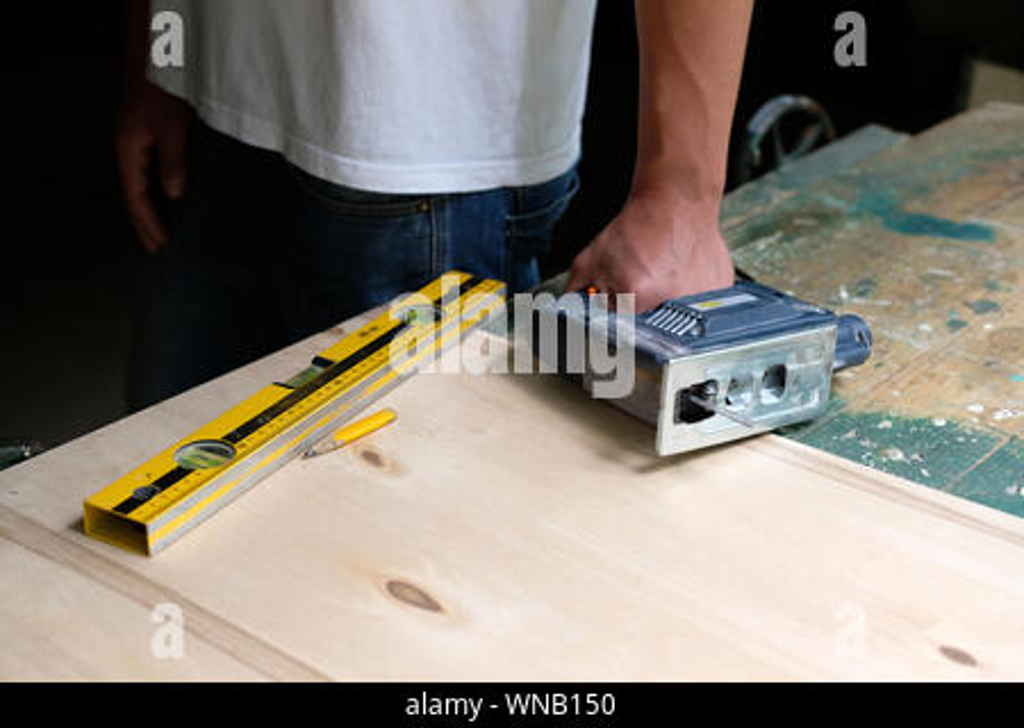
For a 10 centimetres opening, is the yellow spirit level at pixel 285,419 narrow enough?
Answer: yes
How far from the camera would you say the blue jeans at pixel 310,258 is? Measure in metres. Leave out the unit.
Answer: 1.545
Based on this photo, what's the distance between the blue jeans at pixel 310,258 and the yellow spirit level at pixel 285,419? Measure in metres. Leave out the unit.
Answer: 0.286
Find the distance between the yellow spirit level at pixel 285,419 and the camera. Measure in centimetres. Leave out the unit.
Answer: 128.9
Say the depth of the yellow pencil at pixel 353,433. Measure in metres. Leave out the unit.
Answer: 1.297
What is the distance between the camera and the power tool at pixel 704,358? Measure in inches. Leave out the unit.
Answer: 50.1
